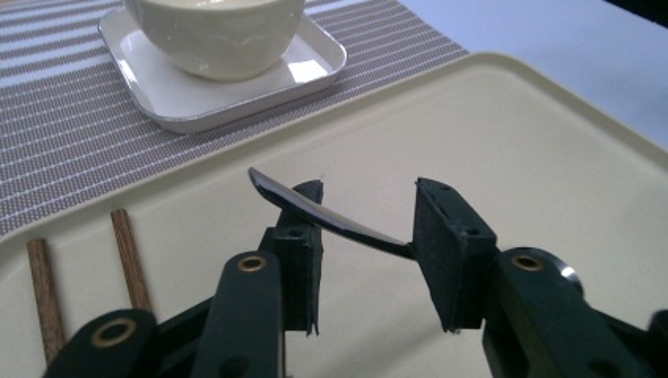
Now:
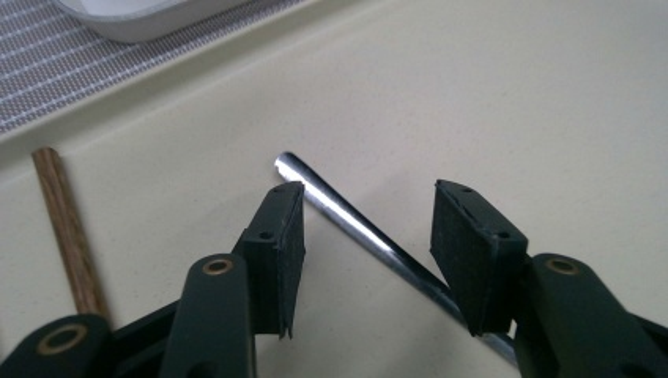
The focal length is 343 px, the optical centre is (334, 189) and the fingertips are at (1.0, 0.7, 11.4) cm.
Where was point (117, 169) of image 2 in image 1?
[170, 227]
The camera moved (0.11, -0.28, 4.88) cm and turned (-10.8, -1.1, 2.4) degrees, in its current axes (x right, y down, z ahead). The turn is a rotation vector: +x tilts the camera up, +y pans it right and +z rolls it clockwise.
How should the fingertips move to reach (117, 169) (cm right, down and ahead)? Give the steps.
Match in image 1: (170, 227)
Lens distortion: small
With the camera's turn undone = (170, 227) rotated by (10.8, 1.1, -2.4) degrees = (179, 169)
Shift in x = 179 − 117 = 62 px
Pixels from centre = 179 − 334 = -155 px
Depth = (focal length × move right − pixels from centre × move ahead) / shift = (343 × 0.11 − (-155) × 4.88) / 62 = (37.73 − (-756.4)) / 62 = 794.13 / 62 = 12.8 cm
Right of the camera = (x − centre x) × depth / focal length = (117 − 334) × 12.8 / 343 = -8.1 cm
Down from the camera = (y − centre y) × depth / focal length = (169 − 189) × 12.8 / 343 = -0.7 cm
Offset = (right, down, depth) − fingertips = (-8.1, -0.7, 12.8) − (1.0, 0.7, 11.4) = (-9.1, -1.4, 1.4) cm
Is that point where the fingertips would close? no
